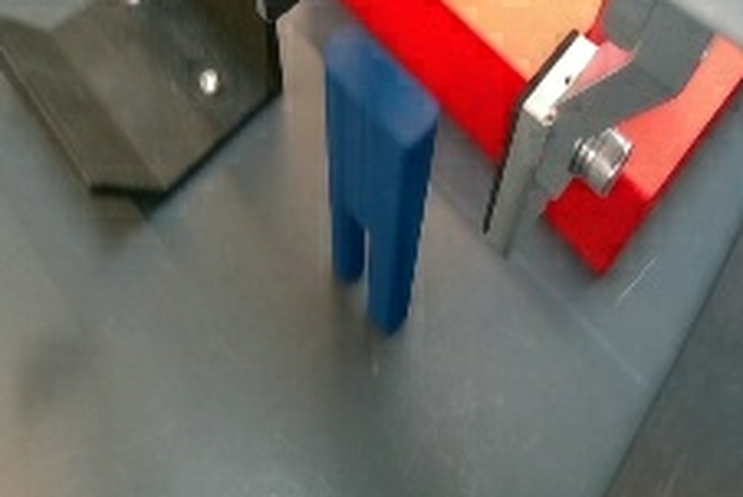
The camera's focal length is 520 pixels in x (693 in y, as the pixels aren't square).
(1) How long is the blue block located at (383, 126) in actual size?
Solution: Approximately 10cm.
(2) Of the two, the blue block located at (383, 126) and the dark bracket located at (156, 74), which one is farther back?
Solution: The dark bracket.
